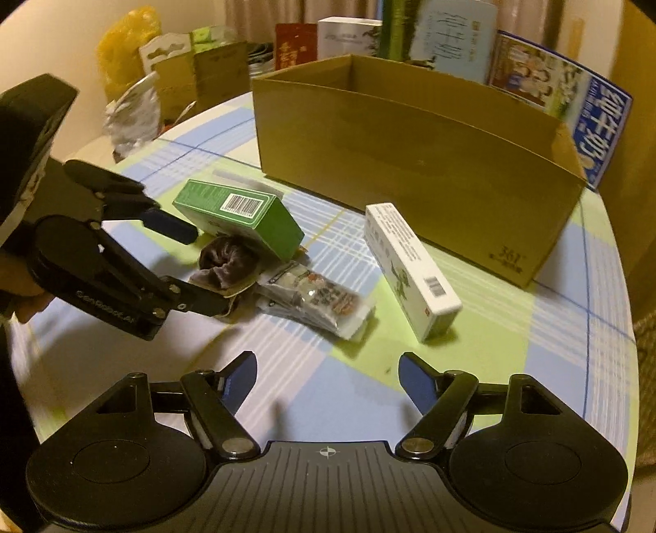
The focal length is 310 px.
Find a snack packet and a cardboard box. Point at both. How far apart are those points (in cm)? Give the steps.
Snack packet: pixel (324, 304), depth ≈ 21.3 cm
Cardboard box: pixel (481, 173), depth ≈ 20.9 cm
Difference in the image plane ≈ 16.0 cm
Depth difference = 21.3 - 20.9 = 0.4 cm
Straight-line distance = √(difference in the image plane² + depth difference²) = √(16.0² + 0.4²) = 16.0 cm
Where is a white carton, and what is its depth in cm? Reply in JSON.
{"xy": [429, 302], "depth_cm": 19.9}
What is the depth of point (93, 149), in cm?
110.1
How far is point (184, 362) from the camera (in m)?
0.202
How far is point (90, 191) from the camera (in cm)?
15.8
